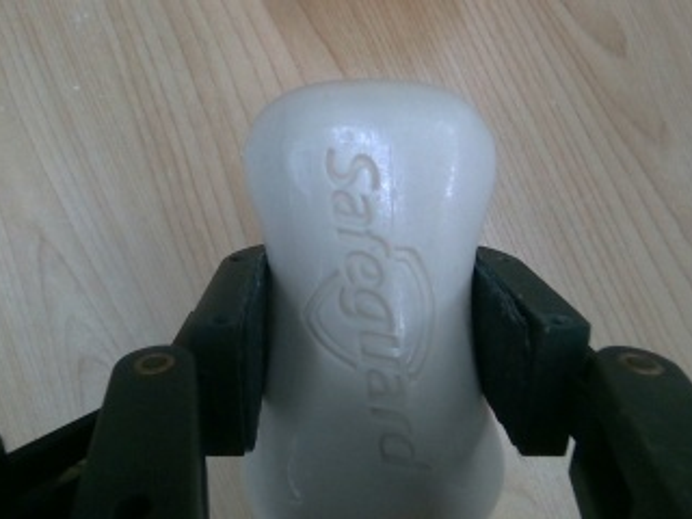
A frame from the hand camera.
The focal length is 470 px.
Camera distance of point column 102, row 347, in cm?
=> Roughly 16.9 centimeters from the viewpoint.
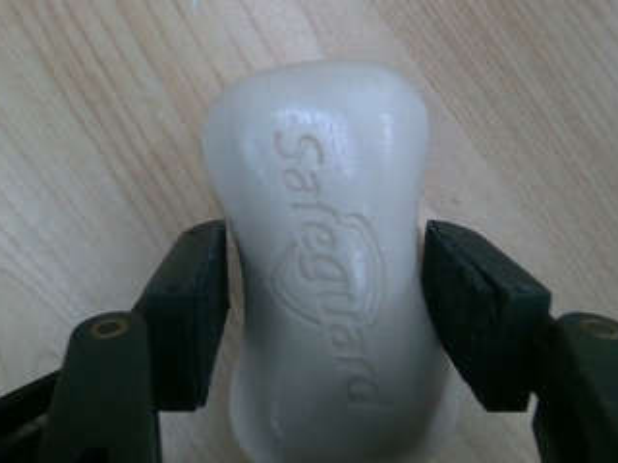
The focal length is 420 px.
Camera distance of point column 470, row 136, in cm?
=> Roughly 11.4 centimeters from the viewpoint.
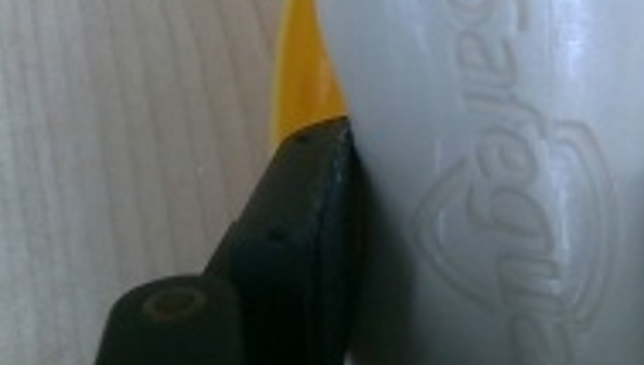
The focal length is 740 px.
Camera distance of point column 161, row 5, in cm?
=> Roughly 17.3 centimeters from the viewpoint.
